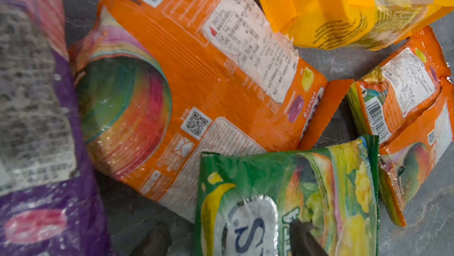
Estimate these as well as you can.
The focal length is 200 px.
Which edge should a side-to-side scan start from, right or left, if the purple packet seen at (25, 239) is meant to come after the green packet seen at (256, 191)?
right

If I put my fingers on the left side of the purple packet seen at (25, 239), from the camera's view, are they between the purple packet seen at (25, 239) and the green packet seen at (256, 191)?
no

